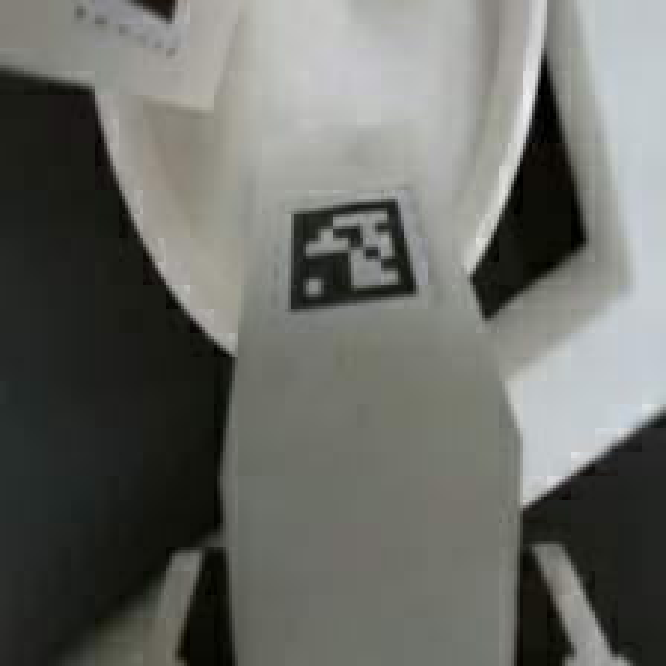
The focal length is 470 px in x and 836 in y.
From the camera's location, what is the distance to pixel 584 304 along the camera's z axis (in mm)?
117

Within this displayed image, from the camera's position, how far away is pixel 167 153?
120mm

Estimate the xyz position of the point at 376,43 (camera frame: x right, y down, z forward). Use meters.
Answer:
(0.010, -0.043, 0.126)

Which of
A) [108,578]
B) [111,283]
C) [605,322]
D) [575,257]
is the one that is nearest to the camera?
[605,322]

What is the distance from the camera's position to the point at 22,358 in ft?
0.54

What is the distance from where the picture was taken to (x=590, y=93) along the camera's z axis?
4.13 inches

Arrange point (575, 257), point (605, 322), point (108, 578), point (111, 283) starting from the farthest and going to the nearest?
point (108, 578)
point (111, 283)
point (575, 257)
point (605, 322)

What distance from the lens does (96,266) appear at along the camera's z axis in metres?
0.16

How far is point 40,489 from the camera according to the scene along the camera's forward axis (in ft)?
0.57

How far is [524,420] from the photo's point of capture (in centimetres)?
11.7

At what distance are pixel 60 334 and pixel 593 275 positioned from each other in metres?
0.17

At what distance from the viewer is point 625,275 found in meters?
0.11

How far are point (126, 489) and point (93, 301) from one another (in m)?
0.04

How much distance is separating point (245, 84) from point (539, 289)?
0.09 m

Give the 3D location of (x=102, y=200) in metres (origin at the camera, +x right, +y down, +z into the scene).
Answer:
(-0.076, -0.023, 0.152)

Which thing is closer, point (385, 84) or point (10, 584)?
point (385, 84)

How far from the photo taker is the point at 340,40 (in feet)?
0.41

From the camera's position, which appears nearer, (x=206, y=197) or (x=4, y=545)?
(x=206, y=197)

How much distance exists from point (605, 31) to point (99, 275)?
5.88 inches

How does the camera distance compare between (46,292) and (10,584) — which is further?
(10,584)

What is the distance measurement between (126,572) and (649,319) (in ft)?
0.57

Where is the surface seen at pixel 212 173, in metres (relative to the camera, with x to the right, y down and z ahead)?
(-0.033, -0.023, 0.125)

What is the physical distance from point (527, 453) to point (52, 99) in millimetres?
152
